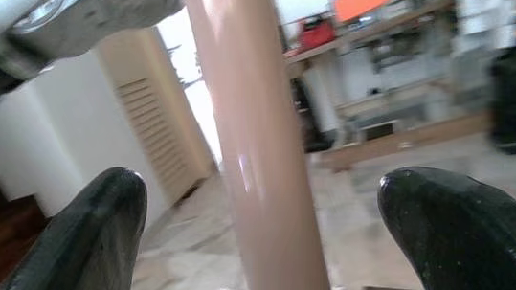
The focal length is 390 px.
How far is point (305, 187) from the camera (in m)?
0.080
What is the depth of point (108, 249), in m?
0.072
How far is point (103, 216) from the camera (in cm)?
7.4
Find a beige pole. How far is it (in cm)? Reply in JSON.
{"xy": [232, 13], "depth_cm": 7.7}
